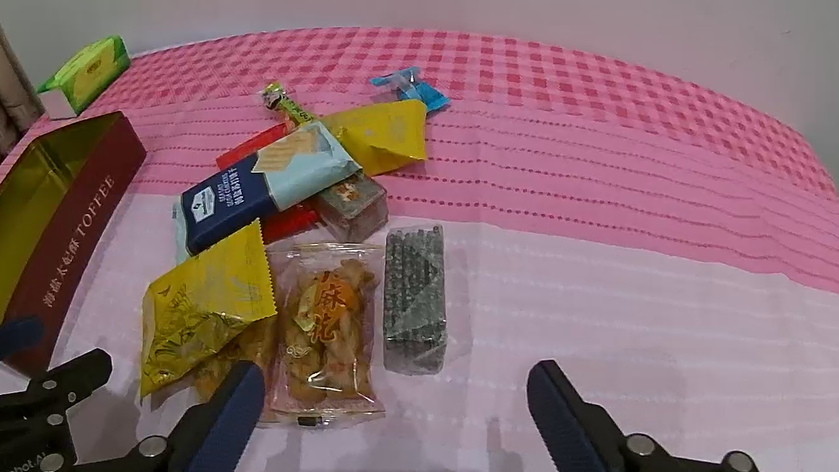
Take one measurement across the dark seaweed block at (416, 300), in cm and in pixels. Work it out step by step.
Real size ≈ 2.6 cm
Edges: (383, 302), (445, 299)
Size in the image = √((445 − 383)² + (302 − 299)²) = 62 px
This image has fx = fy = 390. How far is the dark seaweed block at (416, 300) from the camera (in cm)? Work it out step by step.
Distance = focal length × real size / size in the image = 390 × 2.6 / 62 = 16.4 cm
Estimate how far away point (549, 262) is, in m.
0.212
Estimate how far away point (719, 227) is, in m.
0.217
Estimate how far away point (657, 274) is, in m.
0.200
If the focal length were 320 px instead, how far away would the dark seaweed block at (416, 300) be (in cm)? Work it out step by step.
Distance = focal length × real size / size in the image = 320 × 2.6 / 62 = 13.4 cm
